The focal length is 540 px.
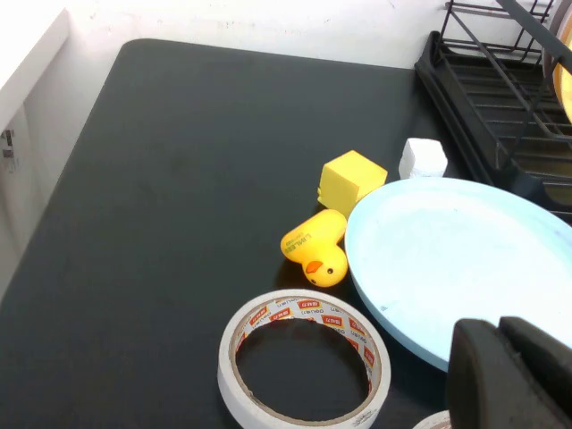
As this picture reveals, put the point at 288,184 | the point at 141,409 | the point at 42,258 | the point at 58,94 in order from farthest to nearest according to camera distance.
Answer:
the point at 58,94 → the point at 288,184 → the point at 42,258 → the point at 141,409

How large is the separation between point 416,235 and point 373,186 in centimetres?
5.1

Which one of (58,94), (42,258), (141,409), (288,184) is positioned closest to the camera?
(141,409)

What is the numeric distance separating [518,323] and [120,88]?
511 mm

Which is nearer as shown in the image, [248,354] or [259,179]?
[248,354]

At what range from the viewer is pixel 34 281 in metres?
0.343

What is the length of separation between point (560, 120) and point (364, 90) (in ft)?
0.688

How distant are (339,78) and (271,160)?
20.1 centimetres

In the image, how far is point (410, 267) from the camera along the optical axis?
0.387 m

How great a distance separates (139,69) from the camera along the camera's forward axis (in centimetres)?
58.5

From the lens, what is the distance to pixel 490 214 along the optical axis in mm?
441

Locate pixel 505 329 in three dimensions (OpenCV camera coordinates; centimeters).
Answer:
(4.3, 2.1, 10.4)

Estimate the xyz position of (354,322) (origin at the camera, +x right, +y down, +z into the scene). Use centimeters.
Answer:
(4.4, 6.1, 32.9)

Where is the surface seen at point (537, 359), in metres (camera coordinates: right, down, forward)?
(0.044, 0.024, 0.093)

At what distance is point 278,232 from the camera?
40.7cm

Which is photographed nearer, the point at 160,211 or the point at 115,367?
the point at 115,367

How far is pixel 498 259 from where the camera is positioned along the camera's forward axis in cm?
41.1

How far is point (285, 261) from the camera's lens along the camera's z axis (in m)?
0.384

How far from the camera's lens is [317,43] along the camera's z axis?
26.80 inches

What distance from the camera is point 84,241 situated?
1.230ft

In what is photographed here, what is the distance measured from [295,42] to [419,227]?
1.160 ft

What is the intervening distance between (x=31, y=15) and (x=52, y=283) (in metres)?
0.430
